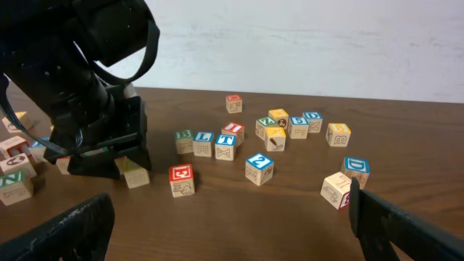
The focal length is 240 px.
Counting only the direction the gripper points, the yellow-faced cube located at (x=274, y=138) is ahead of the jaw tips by two hundred seventy-seven millimetres.
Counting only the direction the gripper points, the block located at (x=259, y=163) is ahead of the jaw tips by two hundred seven millimetres.
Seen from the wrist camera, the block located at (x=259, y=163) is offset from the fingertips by forty millimetres right.
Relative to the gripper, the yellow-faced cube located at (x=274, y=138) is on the right.
